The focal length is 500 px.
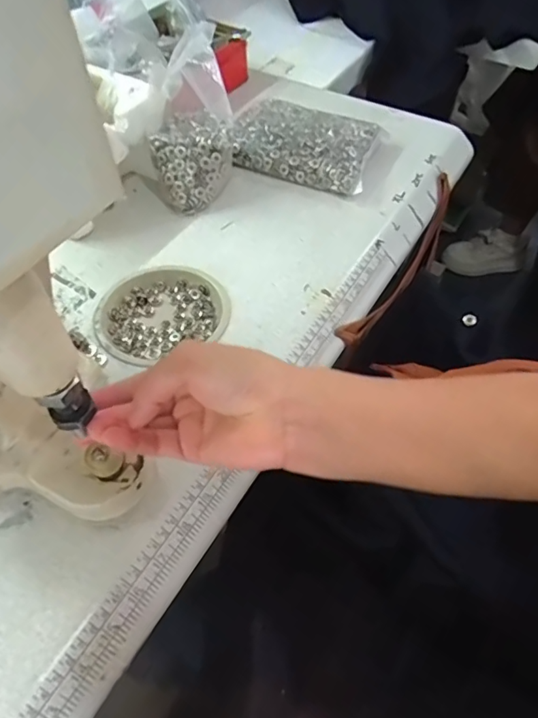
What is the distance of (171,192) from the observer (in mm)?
535

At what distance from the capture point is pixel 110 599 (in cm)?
32.3

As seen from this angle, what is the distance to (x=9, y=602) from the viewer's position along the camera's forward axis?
0.317 m

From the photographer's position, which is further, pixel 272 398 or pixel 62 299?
pixel 62 299

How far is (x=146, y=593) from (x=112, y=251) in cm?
33.1

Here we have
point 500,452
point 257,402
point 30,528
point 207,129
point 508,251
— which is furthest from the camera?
point 508,251

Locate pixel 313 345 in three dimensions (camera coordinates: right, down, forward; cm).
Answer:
(4.0, -1.2, 44.8)

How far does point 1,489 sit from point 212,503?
15.0 centimetres

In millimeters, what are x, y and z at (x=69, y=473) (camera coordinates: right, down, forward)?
(-135, 77, 341)

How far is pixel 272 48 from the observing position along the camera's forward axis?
86.8 cm

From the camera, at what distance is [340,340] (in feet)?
1.529

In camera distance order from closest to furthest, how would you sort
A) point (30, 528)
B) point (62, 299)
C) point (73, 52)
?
point (73, 52) → point (30, 528) → point (62, 299)

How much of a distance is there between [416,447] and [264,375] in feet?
0.307

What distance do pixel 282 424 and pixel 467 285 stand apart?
132.5cm

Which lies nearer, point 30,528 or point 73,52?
point 73,52

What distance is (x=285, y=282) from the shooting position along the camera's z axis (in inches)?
19.15

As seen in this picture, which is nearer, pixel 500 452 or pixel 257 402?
pixel 257 402

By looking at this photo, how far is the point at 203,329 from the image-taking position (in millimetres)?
465

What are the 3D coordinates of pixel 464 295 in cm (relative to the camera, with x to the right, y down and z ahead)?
(52.8, -17.2, 135.6)

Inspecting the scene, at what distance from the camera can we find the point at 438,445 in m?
0.278

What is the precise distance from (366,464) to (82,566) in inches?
7.93

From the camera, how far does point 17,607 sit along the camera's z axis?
12.44 inches

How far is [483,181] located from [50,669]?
167.4cm
